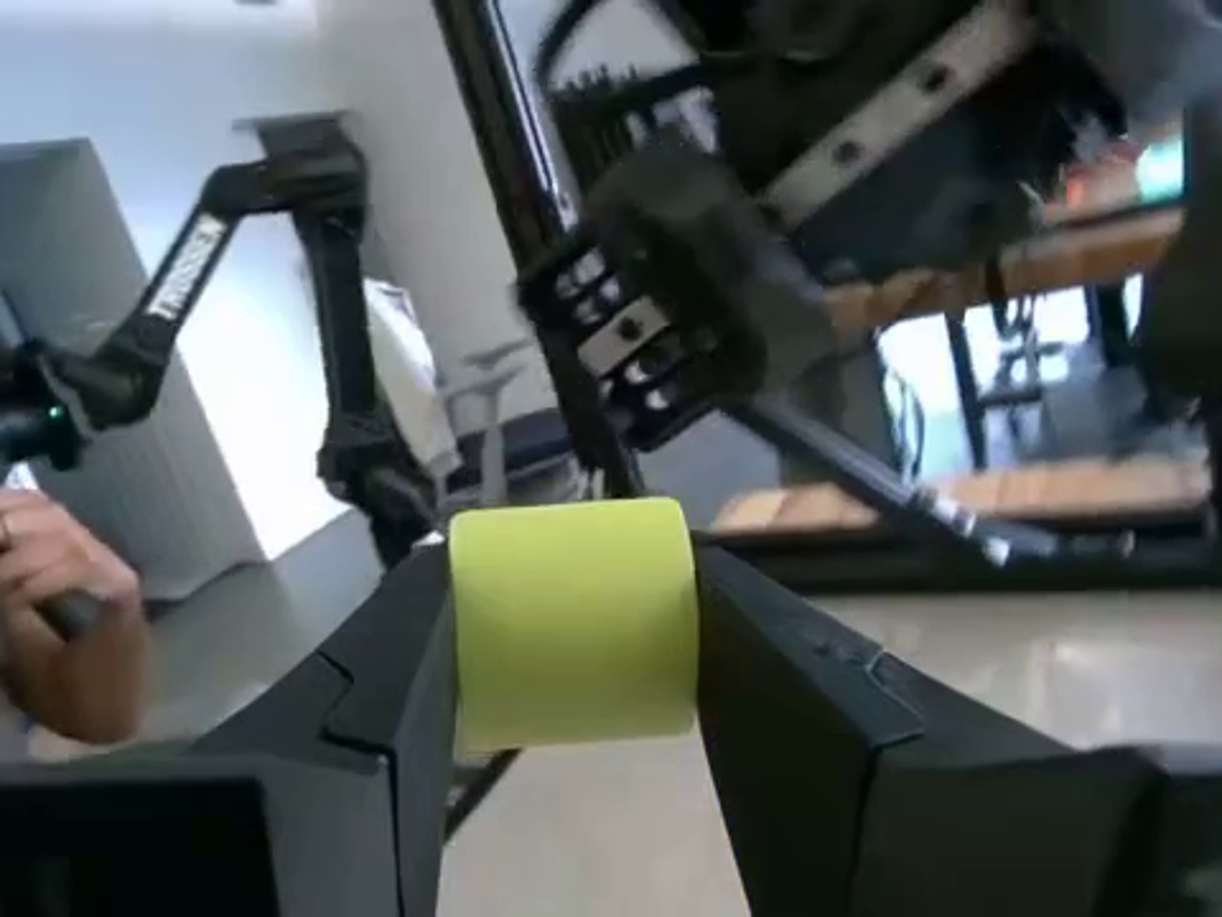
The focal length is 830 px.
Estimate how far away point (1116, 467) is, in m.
0.547
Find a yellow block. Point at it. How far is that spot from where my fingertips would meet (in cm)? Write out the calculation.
Where the fingertips would meet: pixel (592, 593), depth ≈ 10.9 cm
Yellow block: pixel (576, 576), depth ≈ 9.5 cm
Ahead = object depth - fingertip depth = 9.5 - 10.9 = -1.4 cm
Right of the fingertips ≈ -0.3 cm
Down from the fingertips ≈ -0.4 cm
Straight-line distance = sqrt(ahead^2 + right^2 + down^2) = sqrt((-1.4)^2 + (-0.3)^2 + (-0.4)^2) = 1.5 cm
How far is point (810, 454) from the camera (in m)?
0.498
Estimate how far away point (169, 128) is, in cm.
345.4
